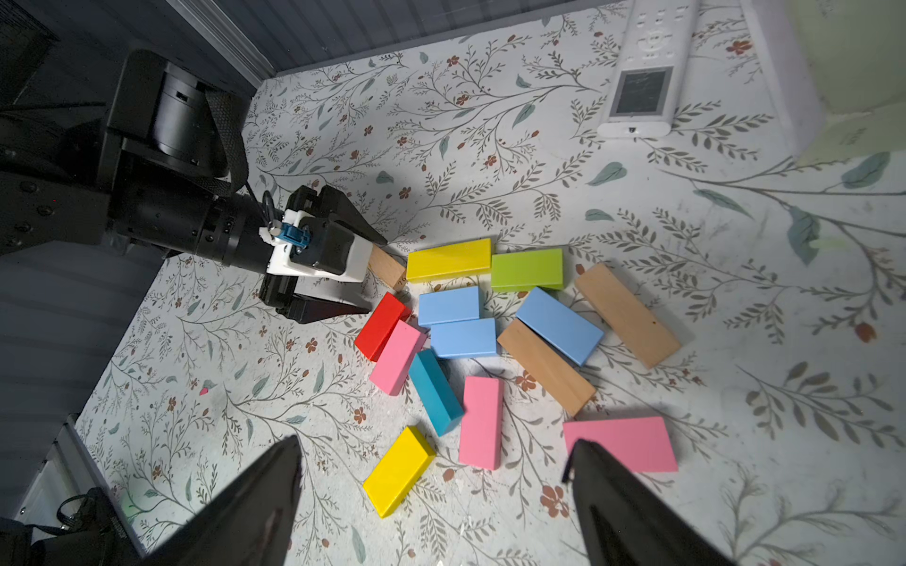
fingertips to the white remote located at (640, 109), full move in tool frame pls
Answer in cm. Right: 17.1 centimeters, up: 8.7 centimeters, forward: 24.4 centimeters.
The red block located at (391, 311) sideways from the fingers: how far, in cm? Left: 5.0 centimeters.
After a 15 centimeters push forward along its pointing axis, is the end effector still shy of the yellow block located at (407, 458)? True or false? False.
Compared with the jaws, is the pink block located at (482, 397) on the left or the right? Right.
How far left or right of the fingertips is the yellow block located at (407, 458), in cm? Left: 2.7 centimeters.
How far forward of the tool tip is the red block located at (391, 311), along the tool axis, in cm? ~20.8 centimeters.
Along the line the hand is pointing, how far ahead of the fingertips does the pink block located at (482, 397) lie, in cm? ~12.2 centimeters.
